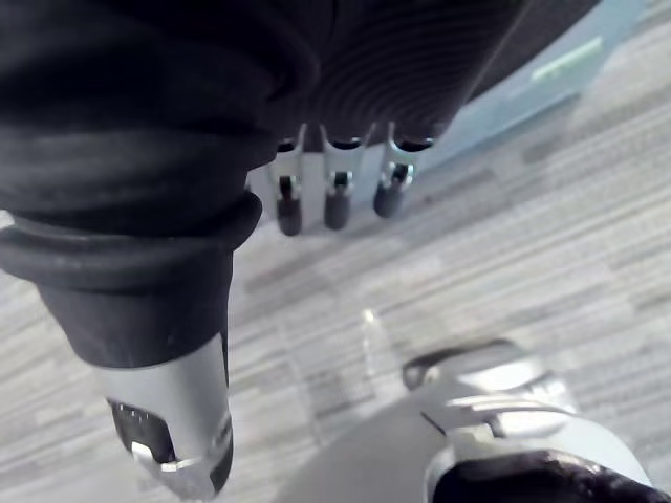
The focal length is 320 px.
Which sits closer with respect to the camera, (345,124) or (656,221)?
(345,124)

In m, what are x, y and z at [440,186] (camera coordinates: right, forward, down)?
(0.192, 0.532, -0.130)

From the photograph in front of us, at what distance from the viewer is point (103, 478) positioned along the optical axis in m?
0.712

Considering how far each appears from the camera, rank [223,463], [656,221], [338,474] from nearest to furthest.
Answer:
[223,463]
[338,474]
[656,221]

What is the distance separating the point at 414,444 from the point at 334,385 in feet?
1.479

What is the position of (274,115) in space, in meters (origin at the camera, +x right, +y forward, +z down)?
(-0.010, 0.059, -0.027)

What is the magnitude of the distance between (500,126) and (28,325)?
122.3cm

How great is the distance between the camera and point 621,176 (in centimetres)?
46.9

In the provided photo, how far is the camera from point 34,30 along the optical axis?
0.108 ft

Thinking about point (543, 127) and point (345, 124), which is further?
point (543, 127)

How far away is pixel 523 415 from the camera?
143 mm

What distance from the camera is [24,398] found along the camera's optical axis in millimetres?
840

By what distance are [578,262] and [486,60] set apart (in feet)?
1.766

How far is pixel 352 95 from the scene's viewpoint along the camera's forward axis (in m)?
0.075

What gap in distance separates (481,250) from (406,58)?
0.506 meters

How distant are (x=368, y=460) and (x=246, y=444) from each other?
22.53 inches

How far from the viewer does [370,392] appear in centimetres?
54.3

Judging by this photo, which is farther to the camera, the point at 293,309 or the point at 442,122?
the point at 293,309

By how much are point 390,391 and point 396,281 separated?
18.7cm

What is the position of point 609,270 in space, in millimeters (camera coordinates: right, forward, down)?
(425, 471, 13)

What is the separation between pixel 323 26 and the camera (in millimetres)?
50

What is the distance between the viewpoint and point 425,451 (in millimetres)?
132

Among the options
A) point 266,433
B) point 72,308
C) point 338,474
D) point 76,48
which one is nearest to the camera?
point 76,48
